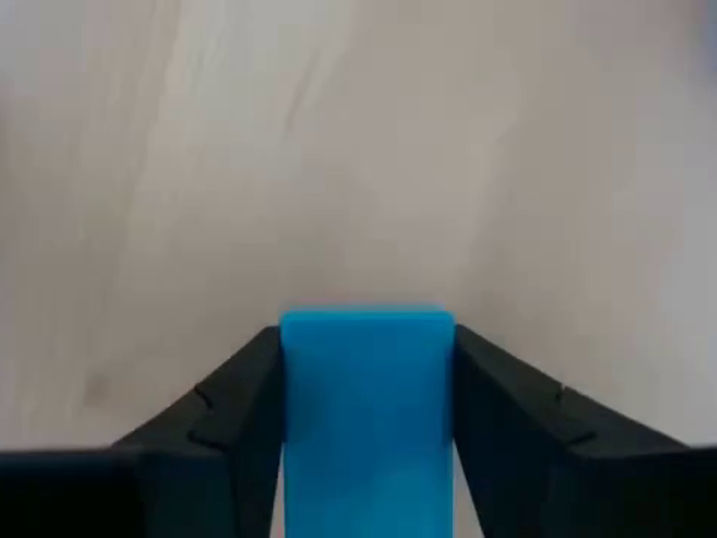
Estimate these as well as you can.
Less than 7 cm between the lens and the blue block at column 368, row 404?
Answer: nope
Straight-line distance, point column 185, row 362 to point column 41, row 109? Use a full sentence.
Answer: The estimated distance from point column 41, row 109 to point column 185, row 362 is 8 cm.
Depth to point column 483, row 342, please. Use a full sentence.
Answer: From where the picture was taken, point column 483, row 342 is about 10 cm away.
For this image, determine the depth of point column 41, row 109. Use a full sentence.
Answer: The camera sees point column 41, row 109 at a depth of 13 cm.
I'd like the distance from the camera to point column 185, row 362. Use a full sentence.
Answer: The depth of point column 185, row 362 is 13 cm.
